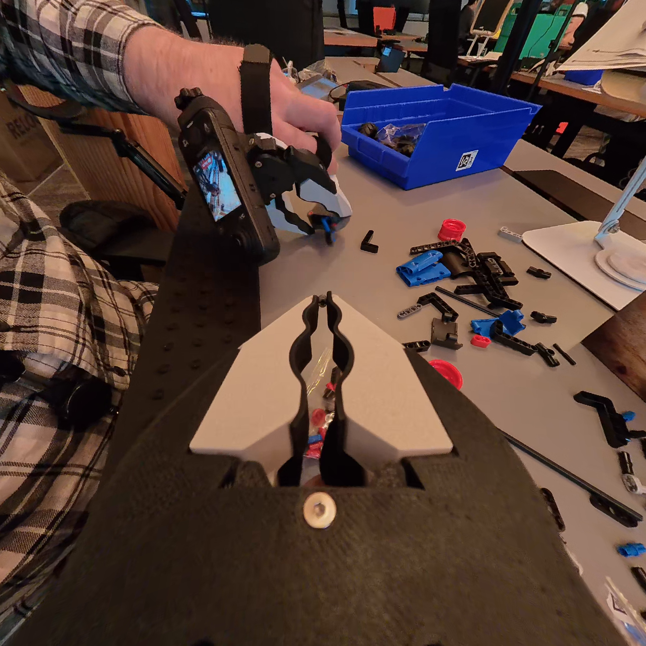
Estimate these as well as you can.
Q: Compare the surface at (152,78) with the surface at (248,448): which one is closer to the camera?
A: The surface at (248,448) is in front.
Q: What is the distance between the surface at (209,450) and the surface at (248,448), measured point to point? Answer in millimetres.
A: Somewhere around 9 mm.
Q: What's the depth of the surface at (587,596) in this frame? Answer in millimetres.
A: That's 43 mm.
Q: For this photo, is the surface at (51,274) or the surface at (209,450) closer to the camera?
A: The surface at (209,450) is nearer the lens.
